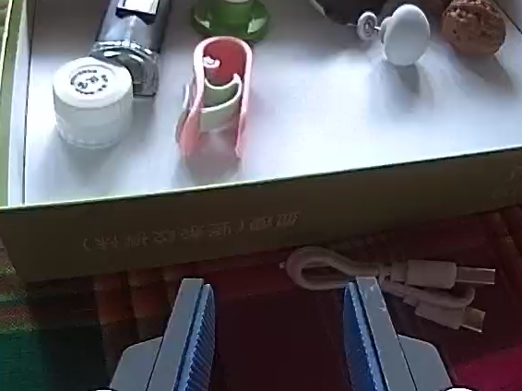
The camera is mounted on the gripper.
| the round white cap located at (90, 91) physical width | 2.6 cm. |
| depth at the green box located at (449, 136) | 21.4 cm. |
